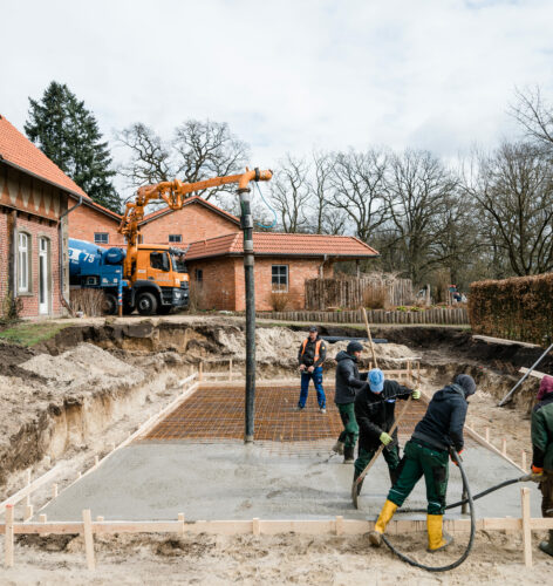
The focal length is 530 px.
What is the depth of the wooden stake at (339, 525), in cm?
457.0
